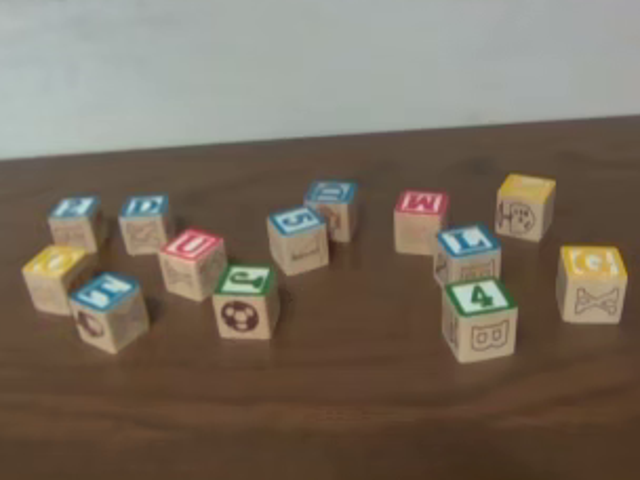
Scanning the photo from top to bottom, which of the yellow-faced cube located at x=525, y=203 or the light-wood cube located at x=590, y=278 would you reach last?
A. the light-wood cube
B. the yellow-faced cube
A.
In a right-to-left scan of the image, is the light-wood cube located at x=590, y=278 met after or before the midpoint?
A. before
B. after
A.
